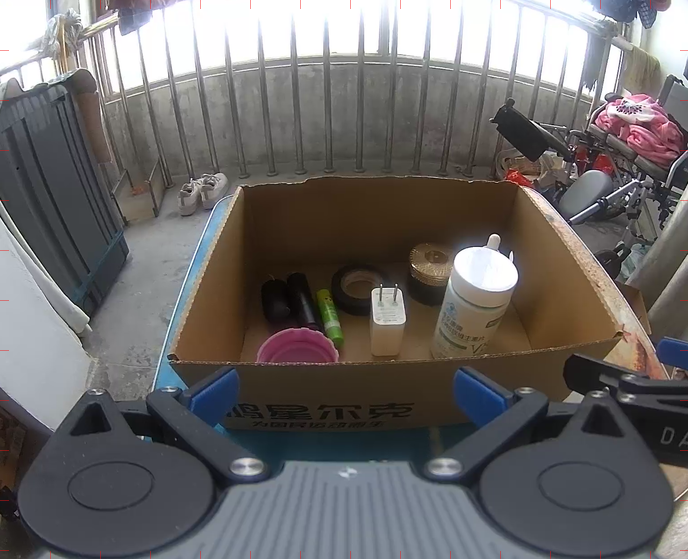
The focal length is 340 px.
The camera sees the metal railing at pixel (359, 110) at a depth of 142.6 centimeters.
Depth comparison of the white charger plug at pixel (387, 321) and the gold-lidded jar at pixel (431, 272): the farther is the gold-lidded jar.
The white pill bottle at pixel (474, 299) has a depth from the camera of 24.2 centimeters.
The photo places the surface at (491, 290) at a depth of 23.3 centimeters.
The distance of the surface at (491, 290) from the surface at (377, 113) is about 144.1 centimeters.
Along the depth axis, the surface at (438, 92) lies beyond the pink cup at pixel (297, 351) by 106.3 centimeters.
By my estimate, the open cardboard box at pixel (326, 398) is 22.1 centimeters from the camera.
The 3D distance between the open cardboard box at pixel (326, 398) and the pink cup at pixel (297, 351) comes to 7.3 centimeters.
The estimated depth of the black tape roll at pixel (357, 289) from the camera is 37.4 centimeters.
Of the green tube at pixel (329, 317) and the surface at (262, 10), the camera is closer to the green tube at pixel (329, 317).
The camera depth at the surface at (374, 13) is 104.1 centimeters.
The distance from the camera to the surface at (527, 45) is 115.5 centimeters.
